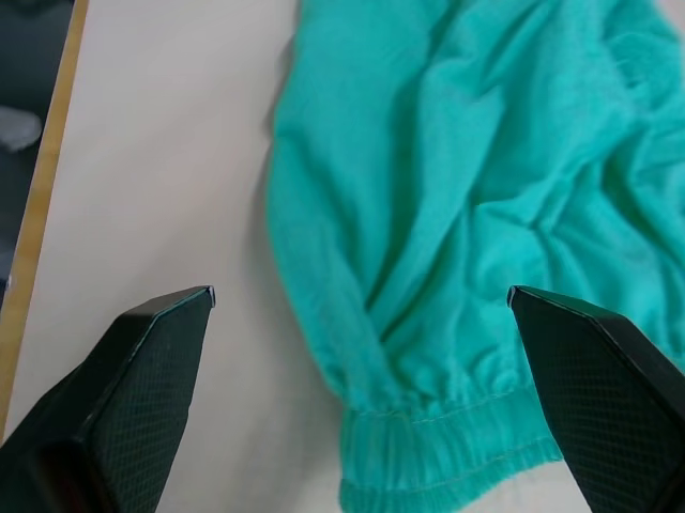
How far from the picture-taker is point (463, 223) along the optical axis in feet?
0.51

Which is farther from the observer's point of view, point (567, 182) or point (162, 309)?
point (567, 182)

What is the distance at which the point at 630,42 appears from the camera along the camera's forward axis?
0.717 feet

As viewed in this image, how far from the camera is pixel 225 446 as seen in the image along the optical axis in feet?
0.38

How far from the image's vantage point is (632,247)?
0.571 ft

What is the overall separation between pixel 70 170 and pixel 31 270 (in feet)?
0.13

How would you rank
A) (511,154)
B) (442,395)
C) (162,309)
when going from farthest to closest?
1. (511,154)
2. (442,395)
3. (162,309)

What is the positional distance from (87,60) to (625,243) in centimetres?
23.0

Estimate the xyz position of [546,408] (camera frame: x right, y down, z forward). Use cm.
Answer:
(4.2, 3.2, 8.5)

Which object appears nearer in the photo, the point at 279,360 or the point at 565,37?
the point at 279,360

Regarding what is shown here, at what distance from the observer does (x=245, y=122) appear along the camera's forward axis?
166 mm

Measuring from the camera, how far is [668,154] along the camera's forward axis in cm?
19.7

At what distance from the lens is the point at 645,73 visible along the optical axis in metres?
0.21

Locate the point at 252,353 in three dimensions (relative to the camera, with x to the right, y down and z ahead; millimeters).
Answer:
(-27, 30, 124)

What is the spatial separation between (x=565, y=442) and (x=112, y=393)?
0.258 ft

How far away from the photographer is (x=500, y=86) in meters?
0.19

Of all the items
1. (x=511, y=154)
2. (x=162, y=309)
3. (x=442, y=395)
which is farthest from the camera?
(x=511, y=154)

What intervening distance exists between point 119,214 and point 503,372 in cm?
13.6

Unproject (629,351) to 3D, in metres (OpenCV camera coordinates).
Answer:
(0.045, 0.015, 0.064)

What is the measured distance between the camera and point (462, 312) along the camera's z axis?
142 millimetres

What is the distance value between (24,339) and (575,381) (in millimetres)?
139

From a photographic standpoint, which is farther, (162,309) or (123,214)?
(123,214)

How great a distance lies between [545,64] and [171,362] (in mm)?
198
